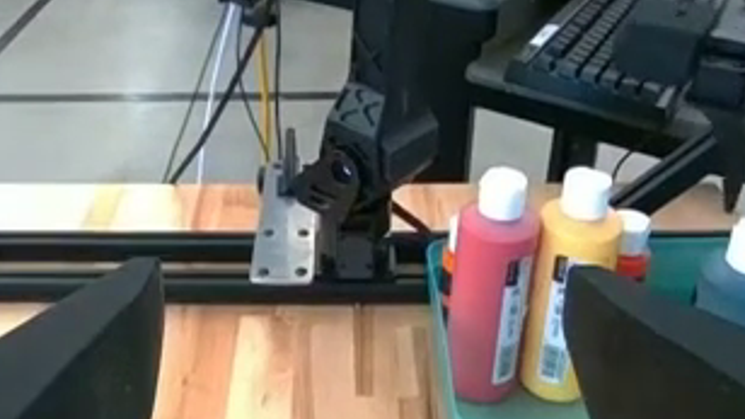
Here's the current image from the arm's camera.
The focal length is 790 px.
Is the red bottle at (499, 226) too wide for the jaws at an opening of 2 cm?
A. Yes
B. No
A. Yes
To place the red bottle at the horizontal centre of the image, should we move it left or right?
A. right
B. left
B. left
